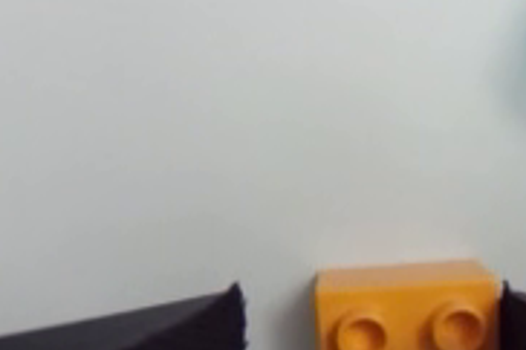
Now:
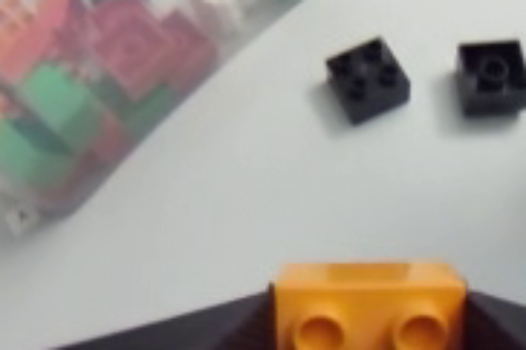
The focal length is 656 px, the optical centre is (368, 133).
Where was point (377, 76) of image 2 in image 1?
out of view
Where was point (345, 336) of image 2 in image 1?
moved
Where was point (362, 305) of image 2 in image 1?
moved
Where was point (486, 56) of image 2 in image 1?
out of view
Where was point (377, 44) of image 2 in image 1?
out of view
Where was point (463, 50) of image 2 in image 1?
out of view
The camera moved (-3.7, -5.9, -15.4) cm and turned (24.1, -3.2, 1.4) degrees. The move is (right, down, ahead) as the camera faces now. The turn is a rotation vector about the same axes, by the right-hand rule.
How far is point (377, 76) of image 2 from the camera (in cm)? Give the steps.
Same point in image 1: out of view, so can't triangulate
Estimated depth ≈ 31.4 cm
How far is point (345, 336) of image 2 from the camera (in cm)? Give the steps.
Same point in image 1: it moved, so can't triangulate
Estimated depth ≈ 9.4 cm
